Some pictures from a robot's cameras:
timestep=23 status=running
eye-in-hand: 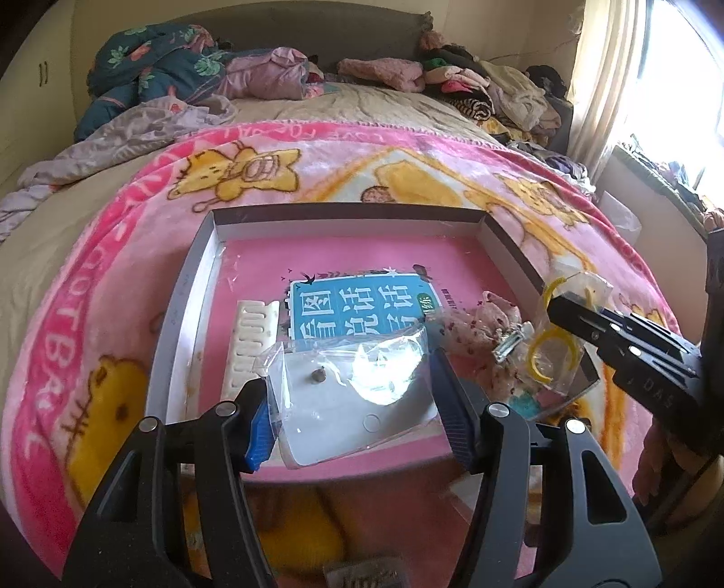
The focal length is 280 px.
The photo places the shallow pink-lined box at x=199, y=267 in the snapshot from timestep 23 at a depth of 205 mm.
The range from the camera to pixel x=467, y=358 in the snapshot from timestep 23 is 182 mm.
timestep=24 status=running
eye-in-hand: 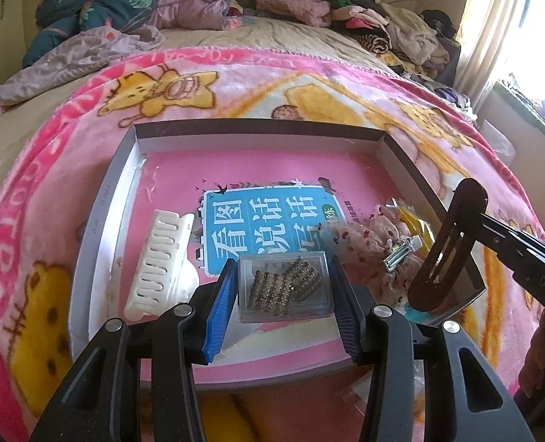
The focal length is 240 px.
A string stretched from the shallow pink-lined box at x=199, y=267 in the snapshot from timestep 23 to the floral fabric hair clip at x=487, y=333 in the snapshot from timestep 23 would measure 231 mm.
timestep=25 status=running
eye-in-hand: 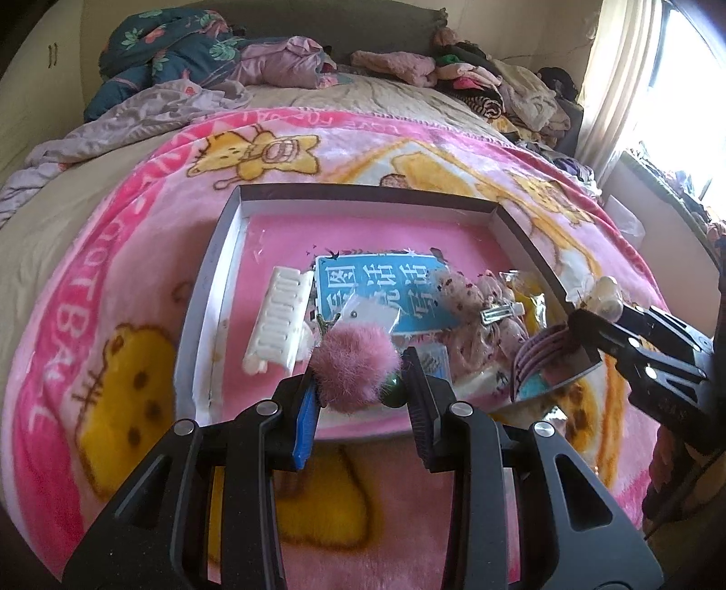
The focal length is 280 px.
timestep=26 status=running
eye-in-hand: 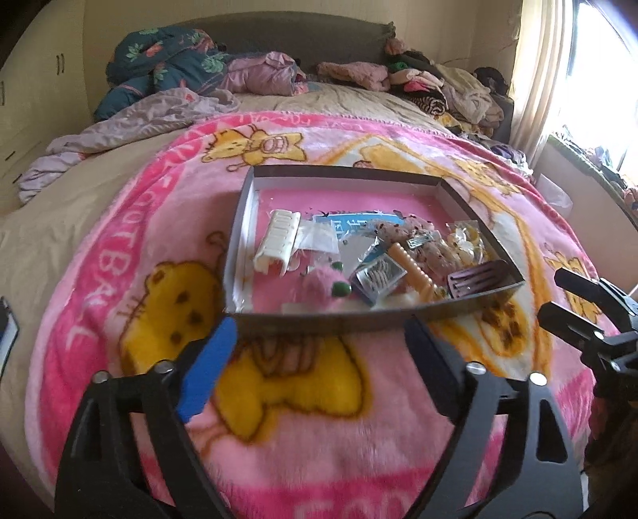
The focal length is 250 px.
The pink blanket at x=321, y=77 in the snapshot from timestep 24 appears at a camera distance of 454 mm.
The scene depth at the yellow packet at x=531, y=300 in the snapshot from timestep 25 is 222 mm.
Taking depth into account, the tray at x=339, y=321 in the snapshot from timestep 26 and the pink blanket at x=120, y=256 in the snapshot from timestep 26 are 264 mm apart.
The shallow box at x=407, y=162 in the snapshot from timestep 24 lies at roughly 241 mm from the camera.
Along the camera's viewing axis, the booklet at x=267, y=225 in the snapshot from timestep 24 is 195 mm out.
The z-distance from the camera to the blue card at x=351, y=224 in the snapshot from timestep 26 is 290 mm.
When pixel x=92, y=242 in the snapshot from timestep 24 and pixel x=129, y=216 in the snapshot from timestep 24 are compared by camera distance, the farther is pixel x=129, y=216 in the snapshot from timestep 24.
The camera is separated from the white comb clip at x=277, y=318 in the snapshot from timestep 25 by 152 mm.
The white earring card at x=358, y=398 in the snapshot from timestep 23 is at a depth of 95 mm.
